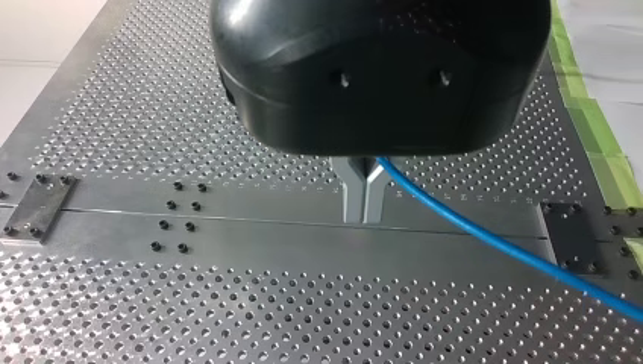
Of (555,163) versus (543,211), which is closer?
(543,211)

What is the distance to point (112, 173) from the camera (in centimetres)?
59.0

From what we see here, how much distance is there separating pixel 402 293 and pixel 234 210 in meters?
0.221

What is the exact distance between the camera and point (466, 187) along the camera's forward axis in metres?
0.582

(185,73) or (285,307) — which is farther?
(185,73)

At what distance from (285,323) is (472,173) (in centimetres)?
30.9

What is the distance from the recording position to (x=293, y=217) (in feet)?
1.799

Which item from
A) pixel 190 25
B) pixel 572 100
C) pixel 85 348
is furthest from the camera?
pixel 190 25

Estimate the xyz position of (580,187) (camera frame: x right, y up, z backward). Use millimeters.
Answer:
(320, 11, -584)

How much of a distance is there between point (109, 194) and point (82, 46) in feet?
1.150

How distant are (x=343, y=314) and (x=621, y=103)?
54.5 centimetres

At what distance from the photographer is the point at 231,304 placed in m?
0.476

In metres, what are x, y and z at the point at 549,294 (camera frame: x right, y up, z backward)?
(0.236, -0.104, -0.490)

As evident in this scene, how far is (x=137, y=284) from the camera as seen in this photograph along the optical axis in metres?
0.489

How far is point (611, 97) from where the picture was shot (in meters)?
0.703

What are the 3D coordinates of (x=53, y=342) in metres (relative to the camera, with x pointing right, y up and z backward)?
(-0.265, -0.142, -0.449)

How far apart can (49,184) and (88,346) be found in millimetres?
232

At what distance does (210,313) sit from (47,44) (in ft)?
2.069

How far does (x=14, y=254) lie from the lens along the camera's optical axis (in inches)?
20.11

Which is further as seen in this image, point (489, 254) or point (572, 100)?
point (572, 100)

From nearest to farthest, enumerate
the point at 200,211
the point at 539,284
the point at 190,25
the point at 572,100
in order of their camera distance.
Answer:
1. the point at 539,284
2. the point at 200,211
3. the point at 572,100
4. the point at 190,25

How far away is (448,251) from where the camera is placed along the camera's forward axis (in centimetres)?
52.2

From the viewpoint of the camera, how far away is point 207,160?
1.994 ft
